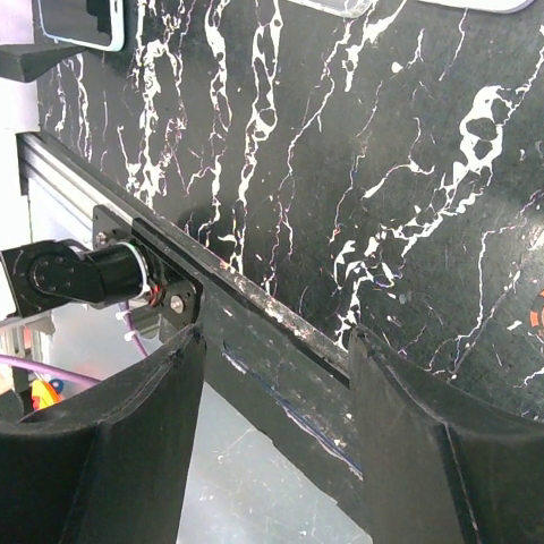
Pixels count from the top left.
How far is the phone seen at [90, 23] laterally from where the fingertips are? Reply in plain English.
With respect to the gripper tips, the lateral displacement of the phone seen at [90, 23] is 0.183 m left.

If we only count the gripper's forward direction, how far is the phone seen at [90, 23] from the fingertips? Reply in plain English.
Measured along the approach axis, the fingertips are short of the phone seen at [90, 23] by 0.379 m.

